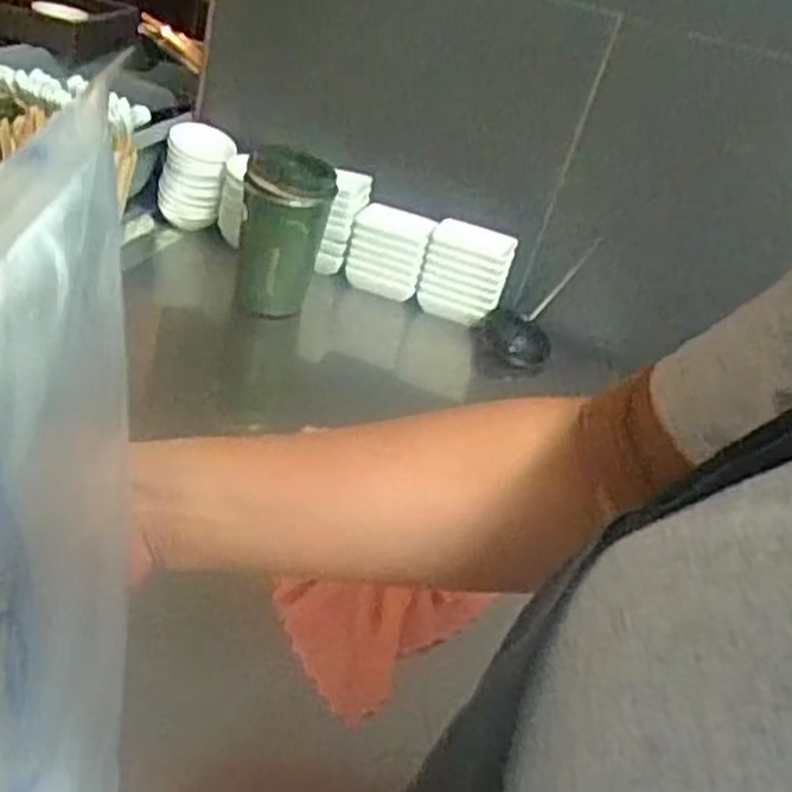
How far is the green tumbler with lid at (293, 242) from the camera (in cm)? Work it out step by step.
Edge pixels: (299, 150), (258, 317)
Actual size ≈ 16.2 cm
Apparent size = √((299 - 258)² + (317 - 150)²) = 172 px
Focal length ≈ 860 px
Depth = focal length × actual size / apparent size = 860 × 16.2 / 172 = 81.0 cm
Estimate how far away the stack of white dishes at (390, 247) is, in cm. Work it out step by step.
Edge pixels: (399, 208), (373, 295)
Actual size ≈ 9.5 cm
Apparent size = √((399 - 373)² + (295 - 208)²) = 91 px
Depth = focal length × actual size / apparent size = 860 × 9.5 / 91 = 89.8 cm
